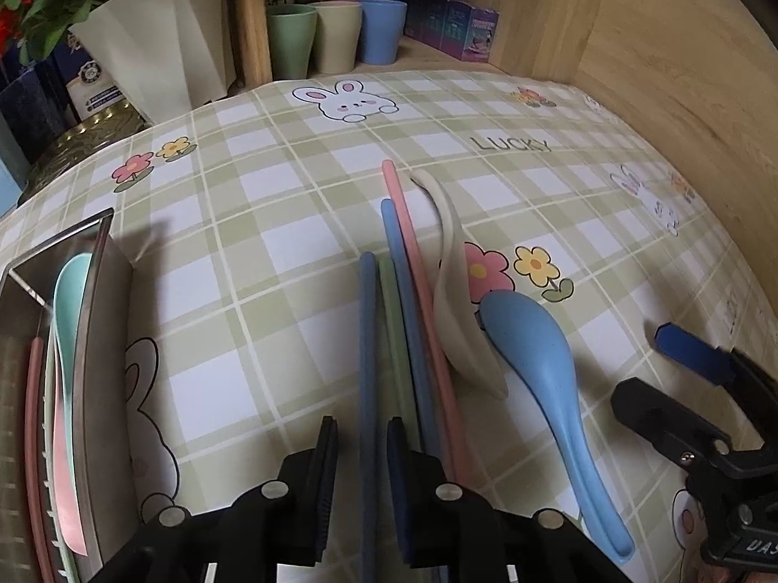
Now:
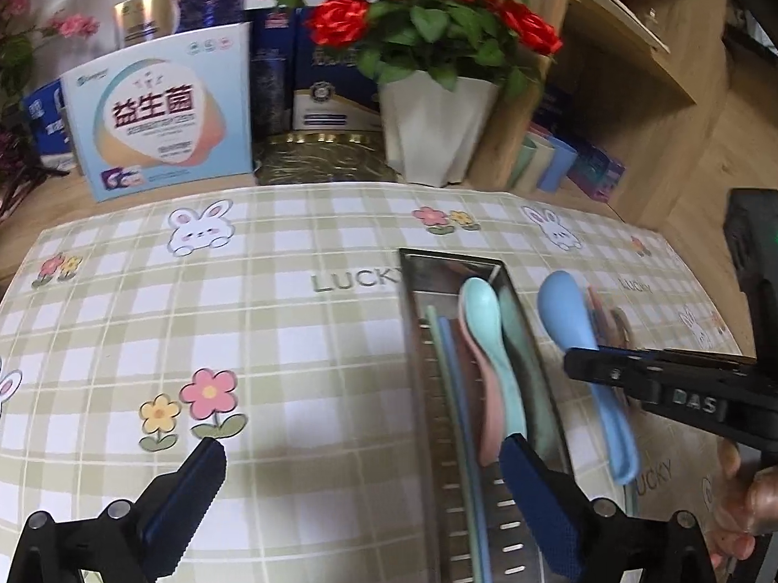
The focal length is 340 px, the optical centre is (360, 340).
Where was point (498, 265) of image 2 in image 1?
[105, 216]
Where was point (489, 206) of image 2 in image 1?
[231, 111]
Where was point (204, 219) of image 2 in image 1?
out of view
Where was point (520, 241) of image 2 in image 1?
[258, 139]
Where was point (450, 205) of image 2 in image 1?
[170, 135]
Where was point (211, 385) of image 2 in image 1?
out of view
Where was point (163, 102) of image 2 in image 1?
out of view
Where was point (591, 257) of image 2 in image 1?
[415, 118]
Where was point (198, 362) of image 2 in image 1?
out of view
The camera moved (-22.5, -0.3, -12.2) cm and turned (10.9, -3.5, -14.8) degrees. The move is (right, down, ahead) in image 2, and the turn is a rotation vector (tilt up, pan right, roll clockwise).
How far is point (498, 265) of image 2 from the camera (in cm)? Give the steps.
In image 1: (105, 216)
Lens distortion: too large to triangulate
Depth by eye ≈ 26.9 cm
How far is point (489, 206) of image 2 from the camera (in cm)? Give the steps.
In image 1: (231, 111)
Lens distortion: too large to triangulate
Depth by eye ≈ 41.3 cm
